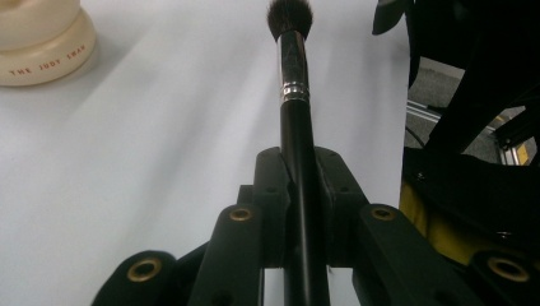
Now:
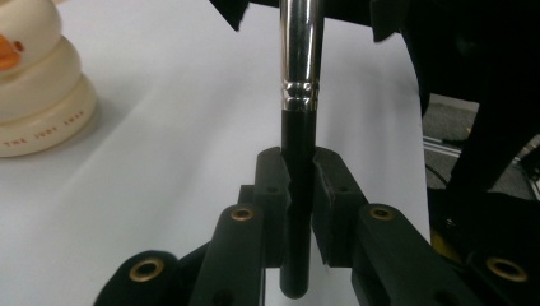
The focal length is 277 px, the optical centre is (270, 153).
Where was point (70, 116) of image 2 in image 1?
[72, 50]
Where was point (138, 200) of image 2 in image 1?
[142, 136]
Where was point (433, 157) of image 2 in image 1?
[416, 122]
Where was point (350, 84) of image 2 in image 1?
[347, 41]
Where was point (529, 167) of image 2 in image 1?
[502, 137]
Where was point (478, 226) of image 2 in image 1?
[444, 181]
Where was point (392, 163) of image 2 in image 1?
[377, 119]
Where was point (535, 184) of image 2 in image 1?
[504, 153]
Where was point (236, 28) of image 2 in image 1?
moved
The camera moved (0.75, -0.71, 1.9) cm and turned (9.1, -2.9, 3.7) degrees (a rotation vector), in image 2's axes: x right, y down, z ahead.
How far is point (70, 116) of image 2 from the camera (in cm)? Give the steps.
In image 1: (72, 50)
Lens distortion: small
Corrected for the turn = (72, 50) rotated by (-9.1, 2.9, -3.7) degrees = (95, 112)
Parallax in x = 95 - 70 = 25 px
Pixels from centre = 95 - 270 = -175 px
Depth = (focal length * move right - pixels from centre * move ahead) / parallax = (277 * 0.75 - (-175) * 1.9) / 25 = (207.75 - (-332.5)) / 25 = 540.25 / 25 = 21.6 cm
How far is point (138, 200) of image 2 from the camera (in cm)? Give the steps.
In image 1: (142, 136)
Lens distortion: small
Corrected for the turn = (142, 136) rotated by (-9.1, 2.9, -3.7) degrees = (159, 188)
Parallax in x = 159 - 138 = 21 px
Pixels from centre = 159 - 270 = -111 px
Depth = (focal length * move right - pixels from centre * move ahead) / parallax = (277 * 0.75 - (-111) * 1.9) / 21 = (207.75 - (-210.9)) / 21 = 418.65 / 21 = 19.9 cm
